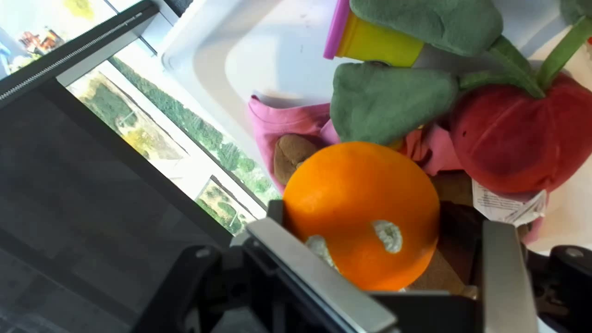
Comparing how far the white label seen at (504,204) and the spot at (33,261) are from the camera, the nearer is the white label seen at (504,204).
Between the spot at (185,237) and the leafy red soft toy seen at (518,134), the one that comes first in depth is the leafy red soft toy seen at (518,134).
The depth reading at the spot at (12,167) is 823 mm.
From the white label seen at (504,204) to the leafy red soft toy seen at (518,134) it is 58 mm.
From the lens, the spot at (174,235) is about 1037 mm away.
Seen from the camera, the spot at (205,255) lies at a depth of 104 mm.
